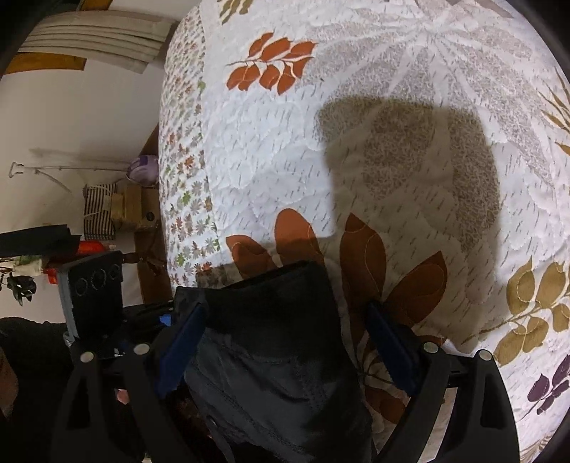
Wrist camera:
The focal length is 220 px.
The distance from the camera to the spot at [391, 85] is 8cm.
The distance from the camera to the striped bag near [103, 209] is 111cm.
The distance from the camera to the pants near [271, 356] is 10cm.
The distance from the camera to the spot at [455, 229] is 8cm.
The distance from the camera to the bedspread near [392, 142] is 9cm.
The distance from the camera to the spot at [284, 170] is 13cm.
